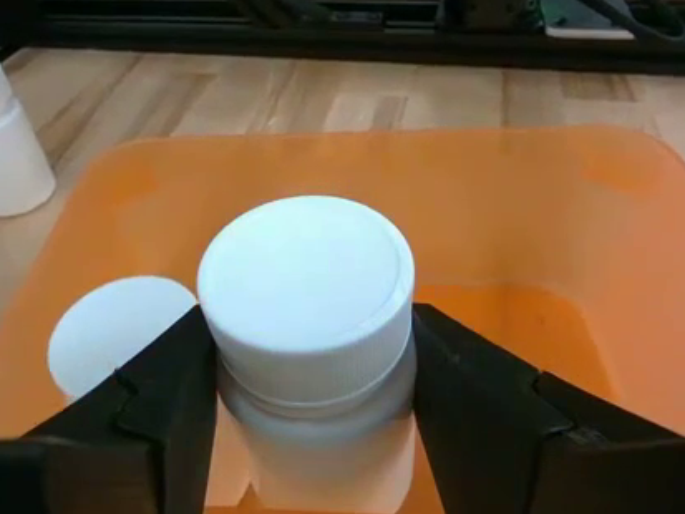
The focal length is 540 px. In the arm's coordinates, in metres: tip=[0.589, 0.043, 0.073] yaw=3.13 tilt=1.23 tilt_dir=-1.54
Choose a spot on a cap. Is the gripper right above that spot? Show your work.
Cap: pixel (309, 403)
Spot straight below the gripper: (323, 334)
Offset right in the image ≈ -0.004 m
Offset up in the image ≈ -0.014 m
Image right, in the arm's axes = (cos(yaw), sin(yaw)) = (cos(3.13), sin(3.13)) = (-1.000, 0.012)
Image up, in the arm's axes = (-sin(yaw), cos(yaw)) = (-0.012, -1.000)
Move = offset right · image right + offset up · image up = -0.004 · (-1.000, 0.012) + (-0.014) · (-0.012, -1.000) = (0.004, 0.014) m
Target = tip + move = (0.589, 0.043) + (0.004, 0.014) = (0.593, 0.057) m
Distance to move = √(0.004² + 0.014²) = 0.015 m
Lined up (within 0.02 m)? 0.015 < 0.02, so yes
